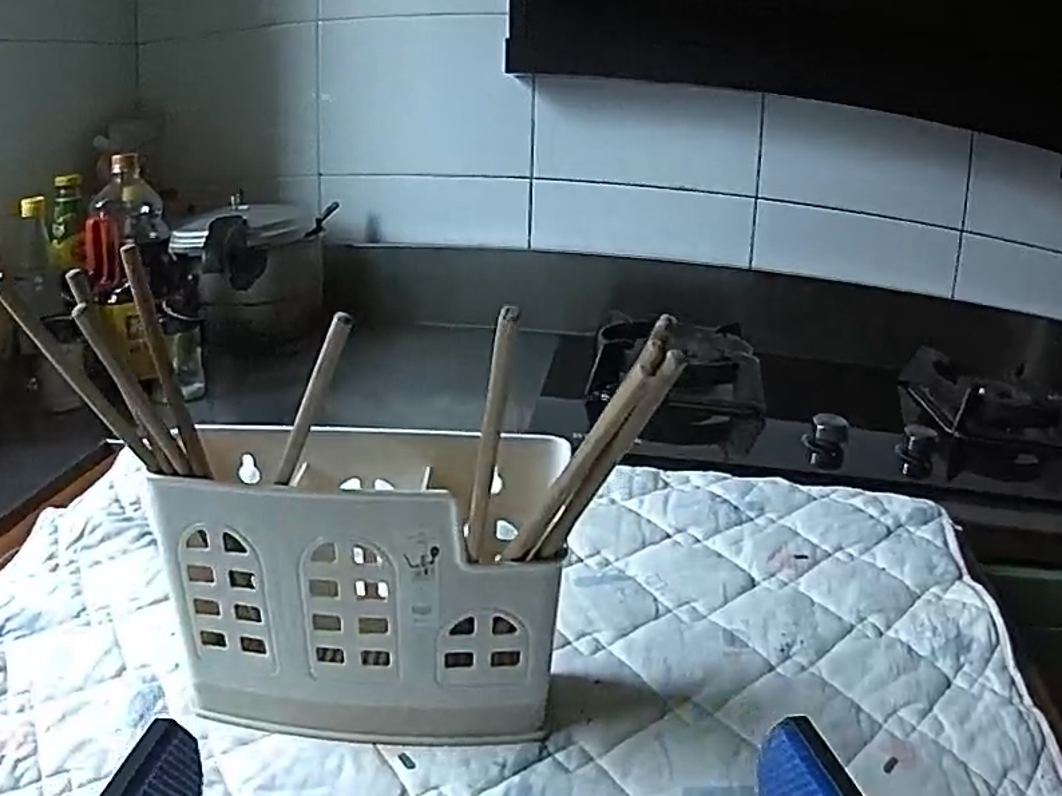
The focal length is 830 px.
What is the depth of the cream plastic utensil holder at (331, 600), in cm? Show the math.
True size ~ 18.7 cm
Opposite edges: (169, 576), (558, 592)
Apparent size = sqrt((558 - 169)**2 + (592 - 576)**2) = 389 px
Distance = focal length * true size / apparent size = 830 * 18.7 / 389 = 39.9 cm
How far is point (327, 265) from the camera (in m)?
1.22
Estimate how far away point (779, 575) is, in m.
0.56
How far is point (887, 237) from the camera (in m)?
1.07
